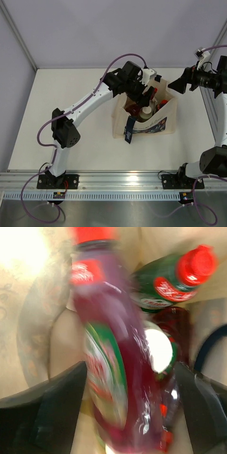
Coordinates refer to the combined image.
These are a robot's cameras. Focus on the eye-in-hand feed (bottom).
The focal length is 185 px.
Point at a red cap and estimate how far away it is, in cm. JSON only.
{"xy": [197, 266], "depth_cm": 15.2}
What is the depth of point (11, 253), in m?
0.17
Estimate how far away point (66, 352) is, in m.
0.24
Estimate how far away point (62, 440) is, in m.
0.10
